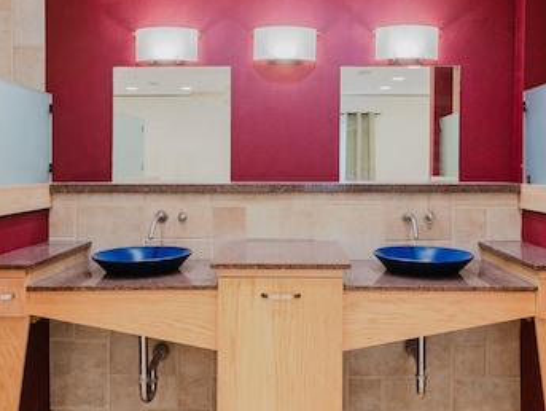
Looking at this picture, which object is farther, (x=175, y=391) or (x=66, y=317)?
(x=175, y=391)

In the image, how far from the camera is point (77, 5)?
109 inches

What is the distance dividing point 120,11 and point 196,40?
0.38 metres

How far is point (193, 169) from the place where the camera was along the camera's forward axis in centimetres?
275

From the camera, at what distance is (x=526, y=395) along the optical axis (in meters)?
2.69

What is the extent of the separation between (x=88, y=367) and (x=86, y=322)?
73cm

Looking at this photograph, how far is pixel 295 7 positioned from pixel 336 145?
0.66 m

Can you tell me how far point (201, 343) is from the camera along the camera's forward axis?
2.11 metres

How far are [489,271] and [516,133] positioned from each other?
2.39 feet

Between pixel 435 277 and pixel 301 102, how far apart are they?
40.1 inches

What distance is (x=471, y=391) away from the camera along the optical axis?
2.76 m

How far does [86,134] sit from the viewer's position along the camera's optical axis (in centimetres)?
280

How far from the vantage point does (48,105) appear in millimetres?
2758

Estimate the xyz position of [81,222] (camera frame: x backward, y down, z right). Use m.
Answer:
(-2.73, 0.07, -0.86)

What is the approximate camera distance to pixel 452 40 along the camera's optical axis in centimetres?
275

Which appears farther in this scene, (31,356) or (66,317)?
(31,356)

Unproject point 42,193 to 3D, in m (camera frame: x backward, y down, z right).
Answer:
(-2.63, -0.05, -1.01)

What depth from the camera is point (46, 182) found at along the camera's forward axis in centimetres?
276

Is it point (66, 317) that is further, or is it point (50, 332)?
point (50, 332)

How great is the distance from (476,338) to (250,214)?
115 centimetres

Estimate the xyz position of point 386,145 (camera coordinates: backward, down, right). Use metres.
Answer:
(-2.73, -0.27, 0.51)
